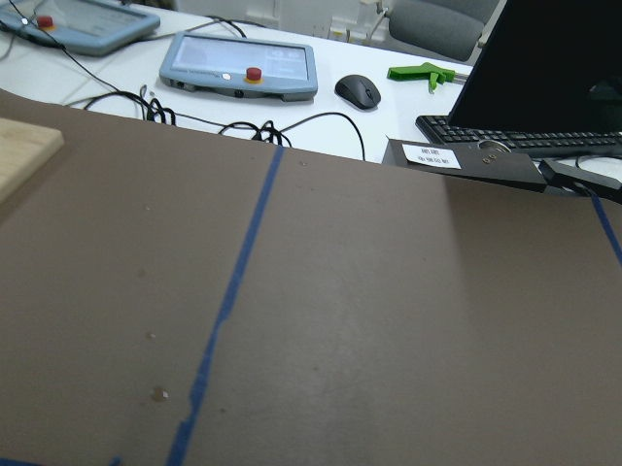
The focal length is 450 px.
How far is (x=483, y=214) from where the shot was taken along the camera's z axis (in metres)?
0.517

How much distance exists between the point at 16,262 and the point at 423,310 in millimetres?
349

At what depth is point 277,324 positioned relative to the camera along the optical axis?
14.44 inches

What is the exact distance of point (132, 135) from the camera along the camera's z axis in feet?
1.733

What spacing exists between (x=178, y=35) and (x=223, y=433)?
86.7 cm

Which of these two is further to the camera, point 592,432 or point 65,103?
point 65,103

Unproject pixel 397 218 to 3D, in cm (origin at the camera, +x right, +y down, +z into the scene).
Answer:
(9.2, -1.4, 48.8)

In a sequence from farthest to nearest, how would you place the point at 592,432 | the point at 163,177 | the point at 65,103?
the point at 65,103, the point at 163,177, the point at 592,432

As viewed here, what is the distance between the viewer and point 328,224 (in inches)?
18.32

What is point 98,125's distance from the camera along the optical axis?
20.86 inches

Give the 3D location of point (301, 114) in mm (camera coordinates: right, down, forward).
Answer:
(-19, -216, 827)

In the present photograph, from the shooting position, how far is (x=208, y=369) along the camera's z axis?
1.083ft

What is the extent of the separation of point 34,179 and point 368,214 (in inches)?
13.52

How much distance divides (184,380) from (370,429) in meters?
0.137

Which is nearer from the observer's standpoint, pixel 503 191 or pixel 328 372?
pixel 328 372

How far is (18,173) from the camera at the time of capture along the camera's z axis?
0.431 meters

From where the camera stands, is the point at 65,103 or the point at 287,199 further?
the point at 65,103

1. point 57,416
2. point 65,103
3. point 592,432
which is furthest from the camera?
point 65,103

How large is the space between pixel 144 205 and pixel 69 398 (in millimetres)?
201

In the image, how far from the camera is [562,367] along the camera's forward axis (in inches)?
14.83

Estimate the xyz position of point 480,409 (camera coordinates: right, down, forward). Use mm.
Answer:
(127, 134, 338)

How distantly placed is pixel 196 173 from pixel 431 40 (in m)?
1.733

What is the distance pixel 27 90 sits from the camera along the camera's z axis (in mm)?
760
